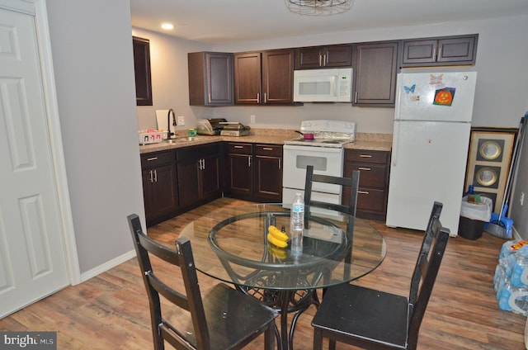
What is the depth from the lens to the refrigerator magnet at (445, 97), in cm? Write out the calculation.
Opposite edges: (434, 96), (454, 96)
Physical span parallel to the image plane ≈ 20.1 cm
Span in the image = 454 - 434 = 20 px
Focal length ≈ 330 px
Distance from the camera = focal length · physical span / span in the image = 330 · 20.1 / 20 = 331.7 cm
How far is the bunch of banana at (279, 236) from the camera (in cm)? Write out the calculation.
Opposite edges: (267, 230), (288, 244)
Physical span parallel to the image plane ≈ 12.9 cm
Span in the image = √((288 - 267)² + (244 - 230)²) = 25 px
Distance from the camera = focal length · physical span / span in the image = 330 · 12.9 / 25 = 170.3 cm
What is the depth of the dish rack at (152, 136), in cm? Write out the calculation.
Opposite edges: (138, 138), (166, 135)
Physical span parallel to the image plane ≈ 32.1 cm
Span in the image = √((166 - 138)² + (138 - 135)²) = 28 px
Distance from the camera = focal length · physical span / span in the image = 330 · 32.1 / 28 = 378.3 cm
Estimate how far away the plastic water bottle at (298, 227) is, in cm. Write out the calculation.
Opposite edges: (298, 192), (296, 254)
Physical span parallel to the image plane ≈ 35.1 cm
Span in the image = √((298 - 296)² + (254 - 192)²) = 62 px
Distance from the camera = focal length · physical span / span in the image = 330 · 35.1 / 62 = 186.8 cm
